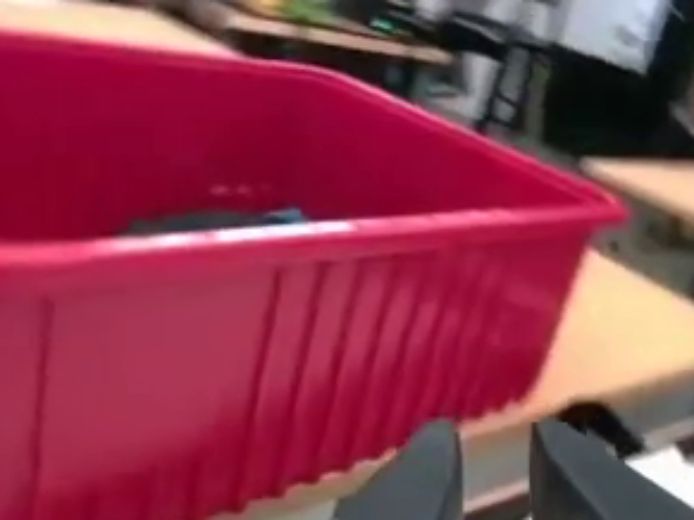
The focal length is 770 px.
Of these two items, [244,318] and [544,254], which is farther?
[544,254]

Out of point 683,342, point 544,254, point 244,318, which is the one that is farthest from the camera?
point 683,342

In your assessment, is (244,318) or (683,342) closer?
(244,318)

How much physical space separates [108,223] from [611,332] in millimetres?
557

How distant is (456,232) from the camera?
47.8 centimetres

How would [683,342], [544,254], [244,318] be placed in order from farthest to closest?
[683,342] → [544,254] → [244,318]

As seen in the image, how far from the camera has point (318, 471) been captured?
0.52 m

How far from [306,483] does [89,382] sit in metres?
0.20

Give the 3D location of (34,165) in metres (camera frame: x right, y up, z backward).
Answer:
(-0.246, 0.073, -0.648)

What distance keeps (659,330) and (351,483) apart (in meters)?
0.53

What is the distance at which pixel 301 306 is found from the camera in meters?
0.44

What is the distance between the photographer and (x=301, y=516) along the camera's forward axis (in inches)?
20.42

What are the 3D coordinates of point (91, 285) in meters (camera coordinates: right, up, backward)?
(-0.106, -0.011, -0.336)

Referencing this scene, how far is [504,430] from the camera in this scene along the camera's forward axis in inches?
25.48

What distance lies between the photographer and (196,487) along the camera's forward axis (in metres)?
0.45

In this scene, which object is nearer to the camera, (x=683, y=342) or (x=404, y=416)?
(x=404, y=416)

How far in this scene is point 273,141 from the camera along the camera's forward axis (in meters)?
0.79

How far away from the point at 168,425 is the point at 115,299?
9.1 centimetres

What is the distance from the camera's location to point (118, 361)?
0.38m

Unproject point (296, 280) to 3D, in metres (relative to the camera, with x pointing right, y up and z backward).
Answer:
(-0.026, -0.012, -0.426)

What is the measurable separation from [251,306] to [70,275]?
0.11 m

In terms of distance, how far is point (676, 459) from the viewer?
0.63 meters

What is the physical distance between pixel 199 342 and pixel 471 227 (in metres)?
0.18
